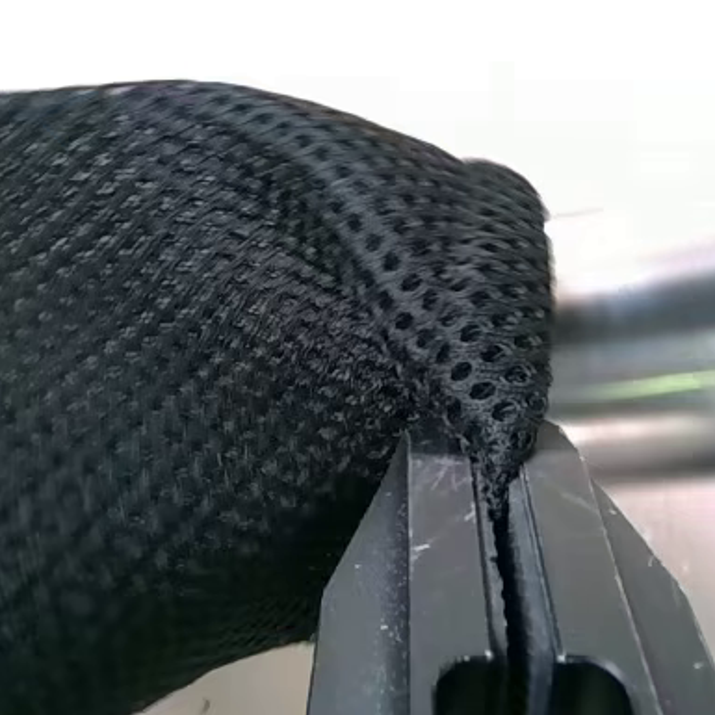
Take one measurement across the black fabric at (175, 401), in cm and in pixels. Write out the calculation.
Physical size ≈ 7.5 cm
Edges: (175, 84), (175, 686)
Size in pixels = 686 - 84 = 602 px
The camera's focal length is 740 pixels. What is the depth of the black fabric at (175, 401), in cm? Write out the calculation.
Depth = focal length × physical size / size in pixels = 740 × 7.5 / 602 = 9.2 cm
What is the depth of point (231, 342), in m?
0.087
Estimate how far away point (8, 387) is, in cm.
8.1
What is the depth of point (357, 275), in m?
0.085
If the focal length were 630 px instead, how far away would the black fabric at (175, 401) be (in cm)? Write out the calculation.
Depth = focal length × physical size / size in pixels = 630 × 7.5 / 602 = 7.8 cm
